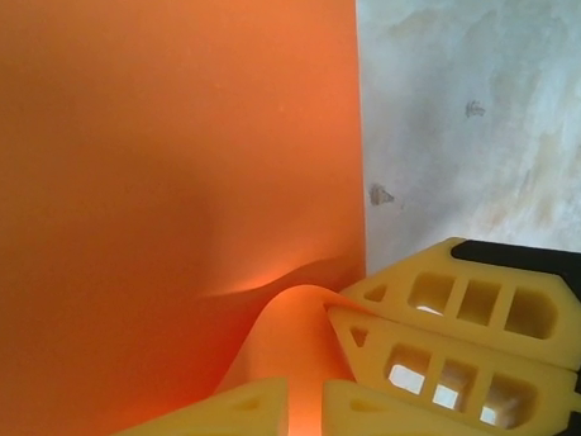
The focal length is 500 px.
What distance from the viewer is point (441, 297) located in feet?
0.382

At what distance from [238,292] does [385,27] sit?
2.88 inches

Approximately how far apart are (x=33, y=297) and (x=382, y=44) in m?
0.095

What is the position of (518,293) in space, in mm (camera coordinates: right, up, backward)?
(46, -15, -98)

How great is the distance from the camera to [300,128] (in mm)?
112

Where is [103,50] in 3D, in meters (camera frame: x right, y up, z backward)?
(-0.029, 0.026, -0.077)

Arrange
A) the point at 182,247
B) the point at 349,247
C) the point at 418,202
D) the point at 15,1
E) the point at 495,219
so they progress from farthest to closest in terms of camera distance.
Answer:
1. the point at 495,219
2. the point at 418,202
3. the point at 349,247
4. the point at 182,247
5. the point at 15,1

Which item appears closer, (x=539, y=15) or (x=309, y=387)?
(x=309, y=387)

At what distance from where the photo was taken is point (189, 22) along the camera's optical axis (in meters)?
0.085

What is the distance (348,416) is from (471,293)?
0.158 ft

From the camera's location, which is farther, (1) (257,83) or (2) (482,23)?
(2) (482,23)

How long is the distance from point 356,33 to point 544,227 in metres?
0.199

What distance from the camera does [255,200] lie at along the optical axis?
108 mm

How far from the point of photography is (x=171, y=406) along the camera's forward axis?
109 millimetres

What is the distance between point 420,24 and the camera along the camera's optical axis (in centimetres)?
13.2

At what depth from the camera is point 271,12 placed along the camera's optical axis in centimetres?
9.7

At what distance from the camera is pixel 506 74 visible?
6.98 inches

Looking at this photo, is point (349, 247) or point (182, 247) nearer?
point (182, 247)

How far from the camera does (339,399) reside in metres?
0.079

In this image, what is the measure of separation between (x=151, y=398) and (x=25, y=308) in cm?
3.6

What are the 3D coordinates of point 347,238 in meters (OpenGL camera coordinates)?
(0.016, -0.006, -0.137)

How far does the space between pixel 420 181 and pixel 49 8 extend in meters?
0.116

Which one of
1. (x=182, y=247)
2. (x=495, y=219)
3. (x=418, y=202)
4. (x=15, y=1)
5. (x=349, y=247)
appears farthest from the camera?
(x=495, y=219)
